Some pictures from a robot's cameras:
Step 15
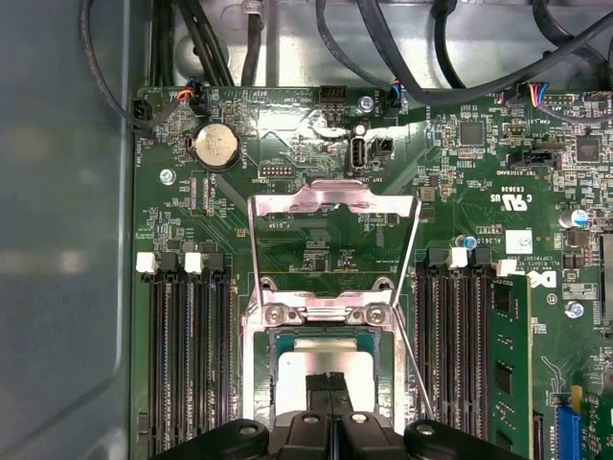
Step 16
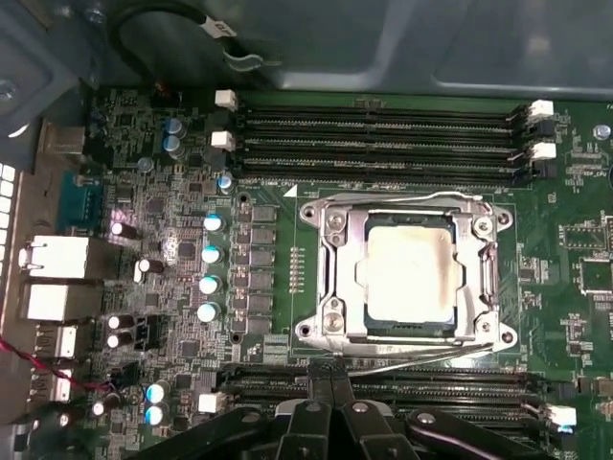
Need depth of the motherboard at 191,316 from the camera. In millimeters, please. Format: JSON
{"estimate_mm": 177}

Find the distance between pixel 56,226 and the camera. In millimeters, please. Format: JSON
{"estimate_mm": 171}

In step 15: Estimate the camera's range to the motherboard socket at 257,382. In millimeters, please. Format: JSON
{"estimate_mm": 175}

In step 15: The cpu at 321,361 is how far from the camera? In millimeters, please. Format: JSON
{"estimate_mm": 169}

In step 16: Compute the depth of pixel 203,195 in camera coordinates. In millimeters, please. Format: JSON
{"estimate_mm": 185}

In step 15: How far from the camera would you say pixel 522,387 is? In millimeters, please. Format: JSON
{"estimate_mm": 150}

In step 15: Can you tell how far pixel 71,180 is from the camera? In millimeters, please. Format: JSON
{"estimate_mm": 134}

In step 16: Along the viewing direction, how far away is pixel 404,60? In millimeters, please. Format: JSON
{"estimate_mm": 169}

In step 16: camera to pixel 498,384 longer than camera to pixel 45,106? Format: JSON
{"estimate": true}

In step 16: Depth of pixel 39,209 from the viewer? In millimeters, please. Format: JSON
{"estimate_mm": 160}

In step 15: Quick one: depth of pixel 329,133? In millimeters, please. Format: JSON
{"estimate_mm": 182}

